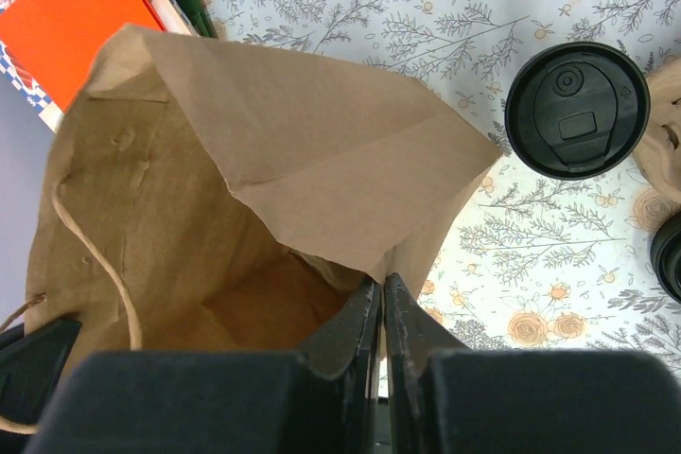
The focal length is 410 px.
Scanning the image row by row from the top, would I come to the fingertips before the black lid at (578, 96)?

no

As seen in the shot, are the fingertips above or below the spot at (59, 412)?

above

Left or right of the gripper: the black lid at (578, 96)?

right

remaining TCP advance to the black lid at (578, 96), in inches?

about 5.8 inches

